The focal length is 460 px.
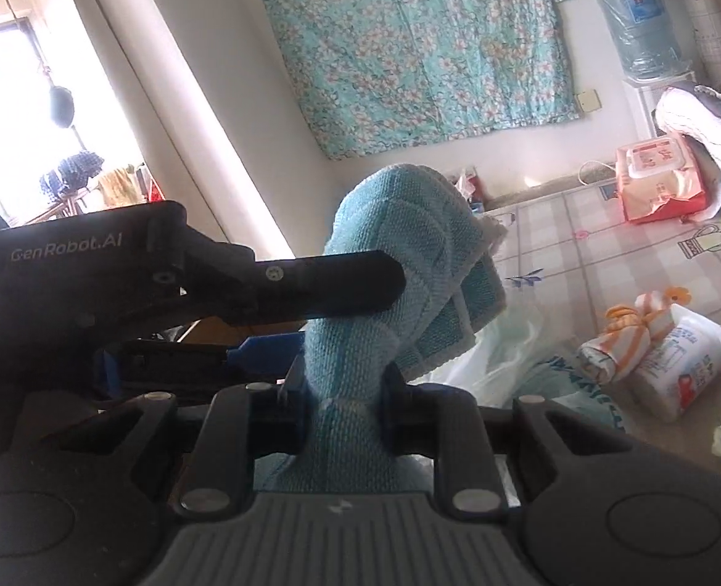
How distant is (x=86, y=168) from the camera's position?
2.110 meters

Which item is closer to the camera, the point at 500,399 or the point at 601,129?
the point at 500,399

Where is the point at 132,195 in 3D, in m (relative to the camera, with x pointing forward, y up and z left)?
(2.667, 0.610, 1.461)

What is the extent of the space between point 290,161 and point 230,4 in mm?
814

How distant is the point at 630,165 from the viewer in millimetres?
506

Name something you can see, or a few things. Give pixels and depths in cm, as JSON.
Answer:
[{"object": "checked mattress", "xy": [612, 251], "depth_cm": 48.1}, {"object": "white pack", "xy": [686, 363], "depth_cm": 25.6}, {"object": "folded teal checked towel", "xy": [401, 215], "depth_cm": 13.6}]

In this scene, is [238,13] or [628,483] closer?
[628,483]

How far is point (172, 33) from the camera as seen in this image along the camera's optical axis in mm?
1462

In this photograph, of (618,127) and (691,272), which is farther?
(618,127)

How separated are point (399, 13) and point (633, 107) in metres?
1.027

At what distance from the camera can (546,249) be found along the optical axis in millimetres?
562

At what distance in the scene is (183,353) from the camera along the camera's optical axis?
18.8 centimetres

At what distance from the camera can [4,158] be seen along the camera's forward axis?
7.047ft

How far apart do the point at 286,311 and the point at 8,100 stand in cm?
328.6

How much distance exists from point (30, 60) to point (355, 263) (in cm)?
352.2

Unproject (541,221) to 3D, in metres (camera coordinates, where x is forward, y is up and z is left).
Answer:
(0.627, 0.099, -0.261)

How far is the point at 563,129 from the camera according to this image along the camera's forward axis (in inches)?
68.06

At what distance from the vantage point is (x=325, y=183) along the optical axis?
2.141 meters
